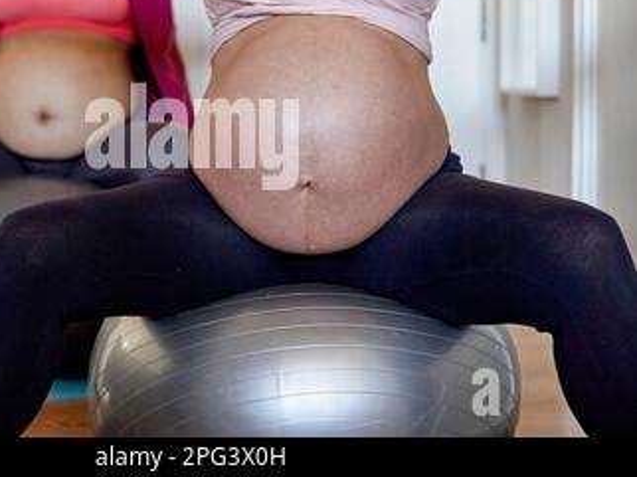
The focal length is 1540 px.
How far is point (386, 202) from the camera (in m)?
2.10
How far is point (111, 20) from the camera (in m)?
3.30
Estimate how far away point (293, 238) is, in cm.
211.2
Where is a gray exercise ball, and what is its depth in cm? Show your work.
Pixel: (301, 373)
Edges: (91, 369), (515, 373)
Size in pixels = √((515 − 91)² + (373 − 369)²) = 424 px
Actual size ≈ 57.2 cm
Distance from the camera = focal length × actual size ÷ size in pixels = 1540 × 57.2 ÷ 424 = 207.8 cm
